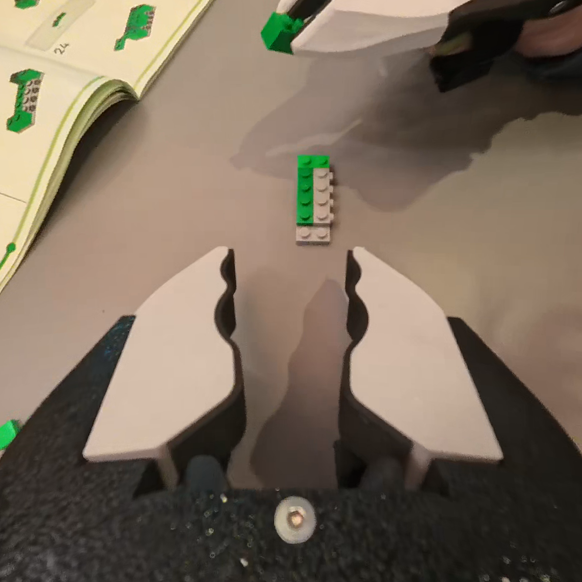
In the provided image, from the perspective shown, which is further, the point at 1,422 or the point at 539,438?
the point at 1,422

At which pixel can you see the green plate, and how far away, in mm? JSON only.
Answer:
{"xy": [279, 32], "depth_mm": 128}

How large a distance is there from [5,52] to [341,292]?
0.218m

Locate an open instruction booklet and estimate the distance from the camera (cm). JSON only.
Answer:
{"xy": [22, 75], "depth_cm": 17.2}

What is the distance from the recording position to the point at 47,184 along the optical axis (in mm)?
163

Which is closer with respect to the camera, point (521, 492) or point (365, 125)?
point (521, 492)

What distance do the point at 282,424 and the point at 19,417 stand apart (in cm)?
10.4

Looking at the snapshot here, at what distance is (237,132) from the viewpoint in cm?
19.1

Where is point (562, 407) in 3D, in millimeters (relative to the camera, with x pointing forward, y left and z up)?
(142, -108, -46)

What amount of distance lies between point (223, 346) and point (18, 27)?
274 millimetres

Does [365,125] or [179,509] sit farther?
[365,125]

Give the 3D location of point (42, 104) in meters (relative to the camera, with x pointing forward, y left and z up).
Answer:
(0.167, 0.121, 0.091)

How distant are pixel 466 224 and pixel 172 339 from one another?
150 millimetres

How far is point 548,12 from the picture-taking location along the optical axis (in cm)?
11.7

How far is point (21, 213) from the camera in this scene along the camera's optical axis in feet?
0.539

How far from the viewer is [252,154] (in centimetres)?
18.5

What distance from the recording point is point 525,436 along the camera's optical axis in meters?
0.066

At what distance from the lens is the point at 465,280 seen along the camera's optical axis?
16.1 centimetres

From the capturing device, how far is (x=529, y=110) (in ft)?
0.640
